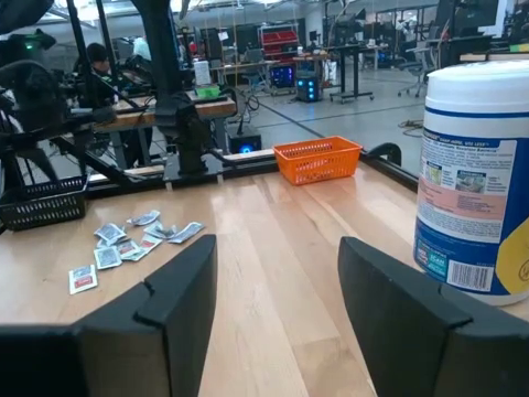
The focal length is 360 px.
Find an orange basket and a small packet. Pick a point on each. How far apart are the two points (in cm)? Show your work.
Orange basket: pixel (315, 160), depth: about 66.4 cm
Small packet: pixel (83, 276), depth: about 45.6 cm
Gap across the image: about 37.8 cm
Depth gap = 66.4 - 45.6 = 20.8 cm
Distance = sqrt(gap across the image^2 + depth gap^2) = sqrt(37.8^2 + 20.8^2) = 43.1 cm
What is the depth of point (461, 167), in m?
0.299
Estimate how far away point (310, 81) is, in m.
4.299
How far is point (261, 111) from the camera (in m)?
4.262
